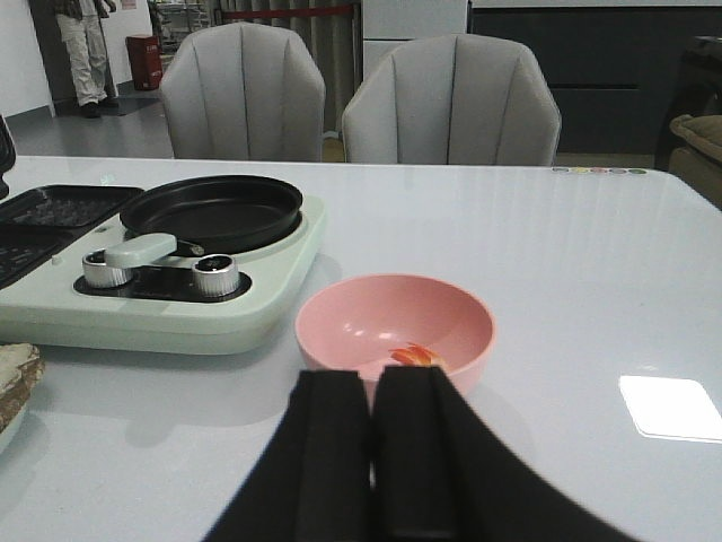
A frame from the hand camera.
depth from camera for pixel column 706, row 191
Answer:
approx. 54.3 inches
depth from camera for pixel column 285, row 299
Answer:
approx. 16.3 inches
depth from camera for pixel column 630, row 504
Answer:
approx. 12.0 inches
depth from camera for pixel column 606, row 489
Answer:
approx. 12.4 inches
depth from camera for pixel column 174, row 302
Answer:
approx. 15.4 inches
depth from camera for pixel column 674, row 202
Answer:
approx. 28.3 inches
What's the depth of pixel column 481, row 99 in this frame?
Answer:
approx. 49.8 inches
